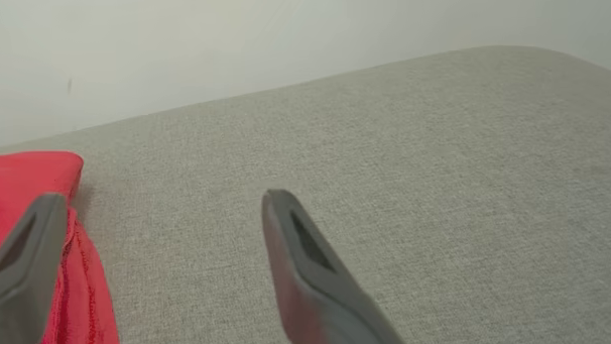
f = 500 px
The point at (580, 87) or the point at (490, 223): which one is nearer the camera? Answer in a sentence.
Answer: Of the two, the point at (580, 87) and the point at (490, 223), the one nearest the camera is the point at (490, 223).
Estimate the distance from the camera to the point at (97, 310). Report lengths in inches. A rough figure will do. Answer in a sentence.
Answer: The range from the camera to the point at (97, 310) is 9 inches.
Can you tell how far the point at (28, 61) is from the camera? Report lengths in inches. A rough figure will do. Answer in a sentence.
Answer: The point at (28, 61) lies at roughly 22 inches from the camera.
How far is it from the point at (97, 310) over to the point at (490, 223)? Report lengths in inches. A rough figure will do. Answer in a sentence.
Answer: The estimated distance from the point at (490, 223) to the point at (97, 310) is 8 inches.
